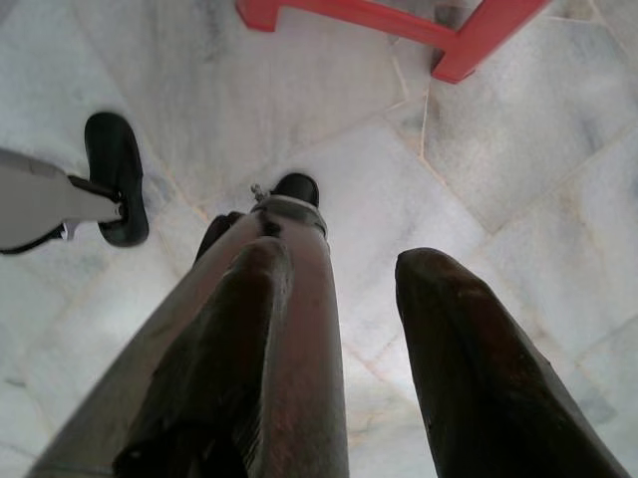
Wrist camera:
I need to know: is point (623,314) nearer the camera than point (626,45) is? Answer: no
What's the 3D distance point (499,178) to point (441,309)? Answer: approximately 608 millimeters
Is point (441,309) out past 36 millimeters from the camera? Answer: yes
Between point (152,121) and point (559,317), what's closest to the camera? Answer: point (152,121)
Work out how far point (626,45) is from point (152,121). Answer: approximately 696 millimeters
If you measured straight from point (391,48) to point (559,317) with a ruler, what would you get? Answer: approximately 521 millimeters
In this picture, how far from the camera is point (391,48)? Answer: approximately 562 millimeters
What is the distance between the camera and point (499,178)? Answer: approximately 612 millimeters
